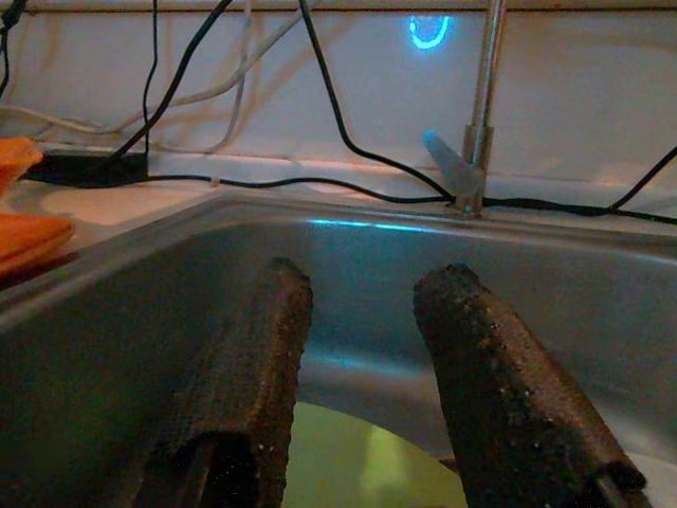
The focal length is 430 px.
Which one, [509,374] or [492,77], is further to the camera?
[492,77]

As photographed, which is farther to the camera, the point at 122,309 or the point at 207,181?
the point at 207,181

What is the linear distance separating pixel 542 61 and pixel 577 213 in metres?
0.163

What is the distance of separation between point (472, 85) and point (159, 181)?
393 mm

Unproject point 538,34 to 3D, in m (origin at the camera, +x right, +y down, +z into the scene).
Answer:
(0.200, -0.216, 0.418)

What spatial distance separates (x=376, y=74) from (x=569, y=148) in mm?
225

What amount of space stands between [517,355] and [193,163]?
0.538m

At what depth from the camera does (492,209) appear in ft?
1.532

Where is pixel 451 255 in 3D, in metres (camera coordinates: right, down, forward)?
(0.110, 0.005, 0.415)

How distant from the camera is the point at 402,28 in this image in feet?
1.442

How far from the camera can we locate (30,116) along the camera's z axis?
580mm

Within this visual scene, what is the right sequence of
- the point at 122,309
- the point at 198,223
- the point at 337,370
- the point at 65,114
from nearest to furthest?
1. the point at 122,309
2. the point at 198,223
3. the point at 337,370
4. the point at 65,114

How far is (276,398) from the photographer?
64 mm

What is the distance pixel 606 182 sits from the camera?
45.7 cm

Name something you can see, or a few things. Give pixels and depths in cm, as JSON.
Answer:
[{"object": "tap", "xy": [482, 100], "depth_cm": 41.1}]

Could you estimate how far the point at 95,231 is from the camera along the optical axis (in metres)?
0.353

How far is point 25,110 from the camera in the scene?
0.573 meters

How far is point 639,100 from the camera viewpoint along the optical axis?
424 mm
